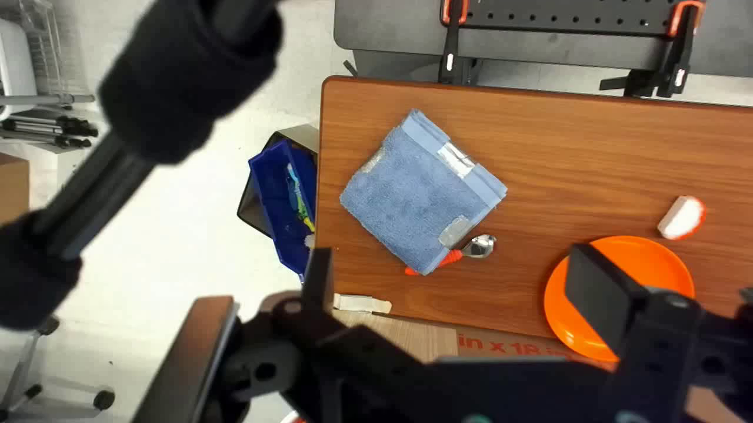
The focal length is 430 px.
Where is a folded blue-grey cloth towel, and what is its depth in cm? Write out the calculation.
Position in the image: (412, 194)
Opposite edges: (374, 154), (466, 234)
Size in the image = sqrt((466 - 374)^2 + (234 - 154)^2) = 122 px
Physical size ≈ 16.2 cm
Distance from the camera = focal length * physical size / size in the image = 430 * 16.2 / 122 = 57.1 cm
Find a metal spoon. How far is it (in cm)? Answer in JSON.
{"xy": [481, 246], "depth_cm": 59.6}
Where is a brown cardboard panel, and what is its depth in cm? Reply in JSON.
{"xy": [512, 341], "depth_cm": 61.3}
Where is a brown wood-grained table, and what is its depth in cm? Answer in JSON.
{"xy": [588, 159], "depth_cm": 55.4}
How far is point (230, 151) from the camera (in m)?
1.544
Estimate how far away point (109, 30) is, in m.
1.476
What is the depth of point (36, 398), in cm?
200.8
